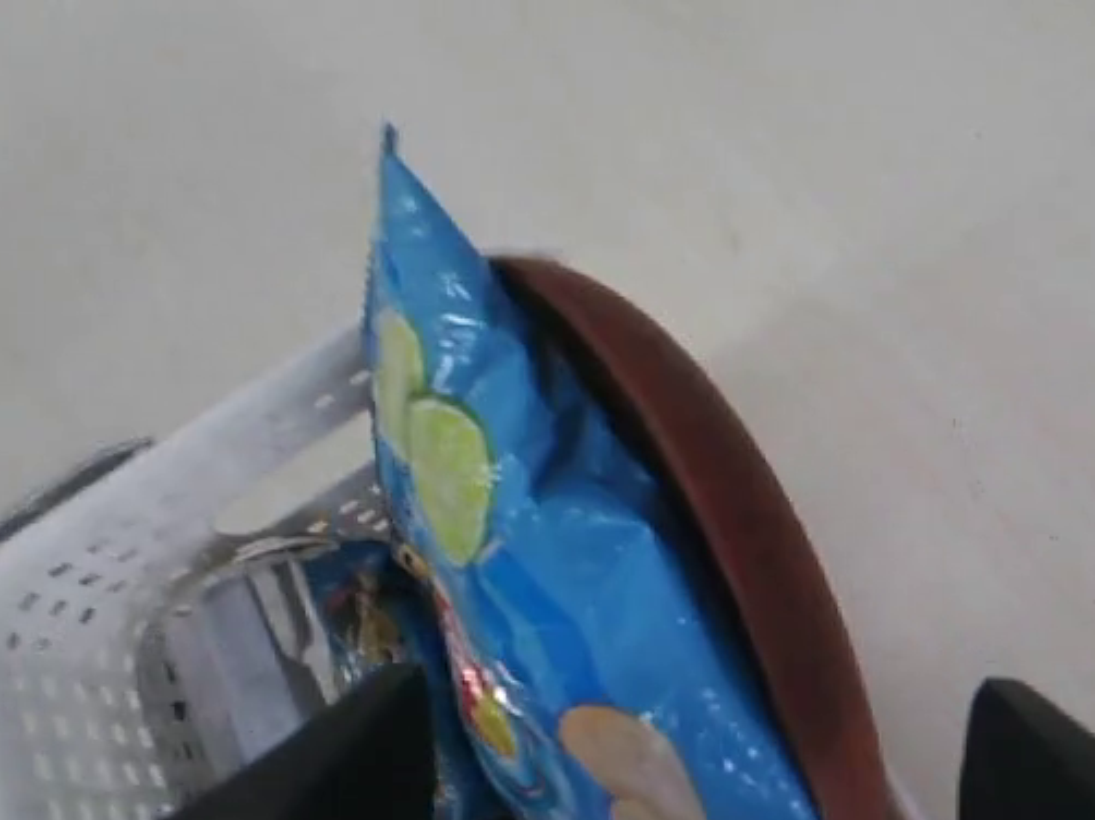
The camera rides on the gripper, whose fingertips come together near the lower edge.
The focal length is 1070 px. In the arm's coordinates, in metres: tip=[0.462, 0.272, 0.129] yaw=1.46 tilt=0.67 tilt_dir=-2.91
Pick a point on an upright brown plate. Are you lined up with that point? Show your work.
Upright brown plate: pixel (738, 568)
Going straight down, the gripper lands at: (719, 782)
Offset right in the picture ≈ 0.004 m
Offset up in the picture ≈ 0.026 m
Picture right, in the arm's axes = (cos(yaw), sin(yaw)) = (cos(1.46), sin(1.46)) = (0.111, 0.994)
Picture up, in the arm's axes = (-sin(yaw), cos(yaw)) = (-0.994, 0.111)
Move = offset right × picture right + offset up × picture up = 0.004 × (0.111, 0.994) + 0.026 × (-0.994, 0.111) = (-0.025, 0.007) m
Goal = tip + move = (0.462, 0.272) + (-0.025, 0.007) = (0.437, 0.279) m
Distance to move = √((-0.025)² + 0.007²) = 0.026 m
Lined up (within 0.02 m)? 0.026 ≥ 0.02, so no
